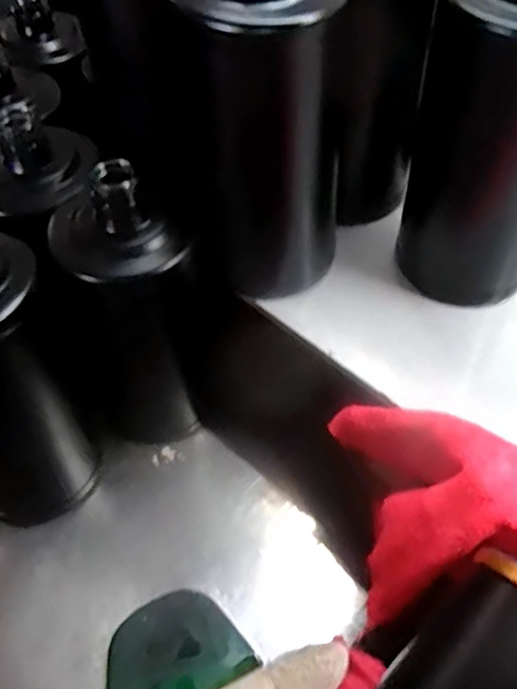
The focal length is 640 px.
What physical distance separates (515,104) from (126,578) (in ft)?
1.094

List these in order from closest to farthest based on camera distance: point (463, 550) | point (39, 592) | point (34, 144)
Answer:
point (463, 550) → point (34, 144) → point (39, 592)

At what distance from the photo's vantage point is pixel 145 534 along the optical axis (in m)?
0.411

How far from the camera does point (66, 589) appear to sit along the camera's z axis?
390 mm

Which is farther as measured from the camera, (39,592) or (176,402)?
(176,402)

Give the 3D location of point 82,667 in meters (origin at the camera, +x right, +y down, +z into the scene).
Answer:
(-0.093, 0.171, 0.362)

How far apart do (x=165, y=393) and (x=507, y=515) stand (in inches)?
9.19

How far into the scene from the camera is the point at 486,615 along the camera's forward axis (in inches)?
9.78

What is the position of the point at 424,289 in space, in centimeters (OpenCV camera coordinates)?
(10.0, -3.3, 37.5)

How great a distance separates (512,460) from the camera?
272 millimetres

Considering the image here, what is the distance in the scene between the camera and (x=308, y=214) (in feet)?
1.116

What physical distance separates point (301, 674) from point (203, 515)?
0.673ft

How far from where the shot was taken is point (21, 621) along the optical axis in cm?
37.8

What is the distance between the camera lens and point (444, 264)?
0.358m

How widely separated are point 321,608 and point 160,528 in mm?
109

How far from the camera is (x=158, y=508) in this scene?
0.422 meters

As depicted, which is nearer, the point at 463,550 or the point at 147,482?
the point at 463,550

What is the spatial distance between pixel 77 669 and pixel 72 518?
8.7 centimetres

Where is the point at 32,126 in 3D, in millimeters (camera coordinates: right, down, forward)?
(-123, -119, 345)

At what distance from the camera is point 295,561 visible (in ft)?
1.309

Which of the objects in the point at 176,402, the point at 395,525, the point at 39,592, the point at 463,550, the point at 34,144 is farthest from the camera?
the point at 176,402

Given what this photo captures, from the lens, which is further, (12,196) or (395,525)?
(12,196)

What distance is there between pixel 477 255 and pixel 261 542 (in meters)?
0.217
